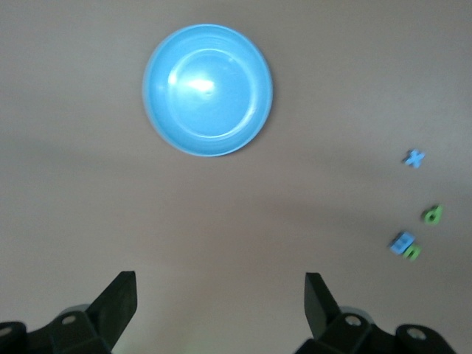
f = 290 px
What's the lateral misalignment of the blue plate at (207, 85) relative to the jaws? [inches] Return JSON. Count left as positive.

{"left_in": 1.6}

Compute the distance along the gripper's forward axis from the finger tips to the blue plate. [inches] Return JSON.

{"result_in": 12.3}

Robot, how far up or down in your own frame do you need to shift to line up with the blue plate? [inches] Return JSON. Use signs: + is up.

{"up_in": 7.4}

